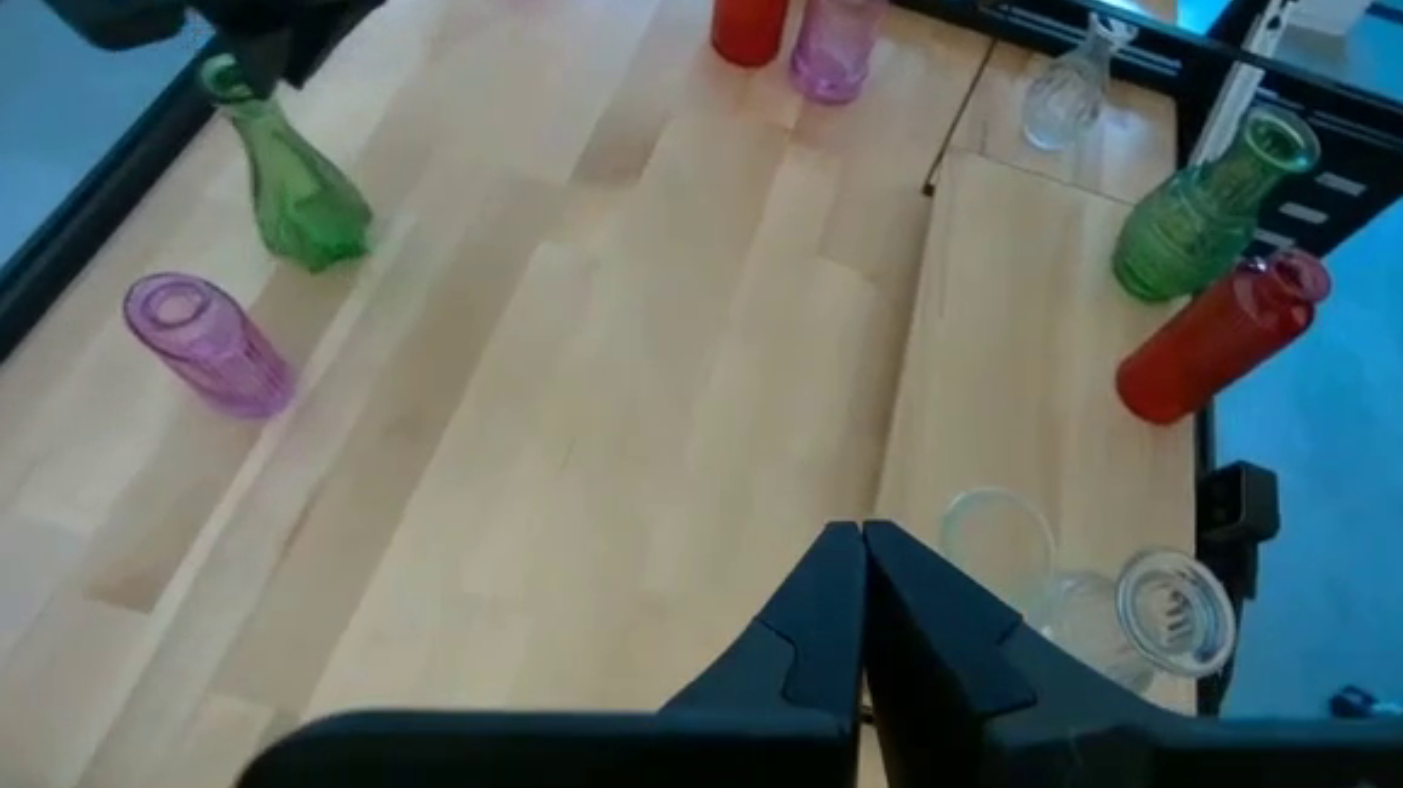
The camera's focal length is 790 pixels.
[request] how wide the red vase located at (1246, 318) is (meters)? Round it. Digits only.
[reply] 0.05
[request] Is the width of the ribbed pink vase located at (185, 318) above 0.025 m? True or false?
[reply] true
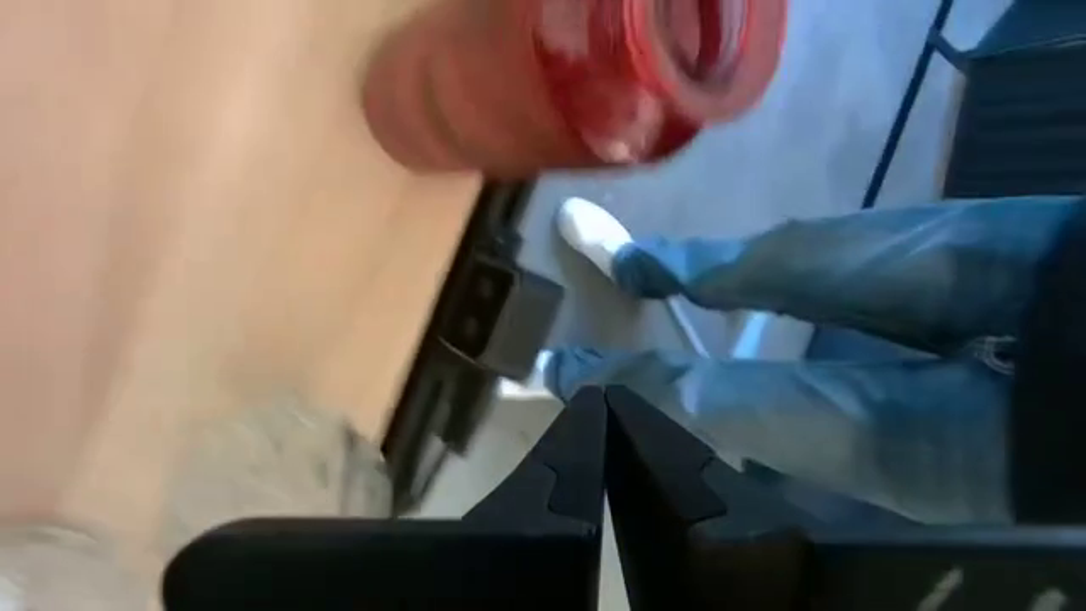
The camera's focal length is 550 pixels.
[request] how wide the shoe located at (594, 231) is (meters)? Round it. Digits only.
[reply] 0.11
